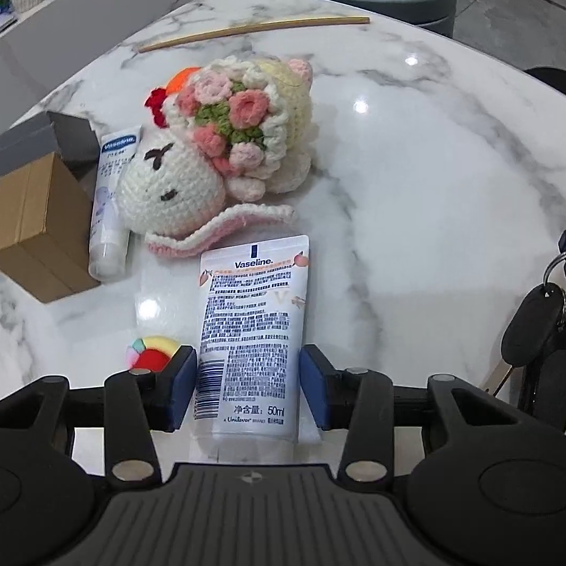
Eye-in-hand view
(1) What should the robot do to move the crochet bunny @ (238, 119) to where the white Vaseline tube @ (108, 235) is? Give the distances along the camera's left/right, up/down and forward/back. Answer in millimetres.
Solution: 71 millimetres to the left, 46 millimetres down and 41 millimetres forward
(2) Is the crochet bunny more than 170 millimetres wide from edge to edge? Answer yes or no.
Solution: No
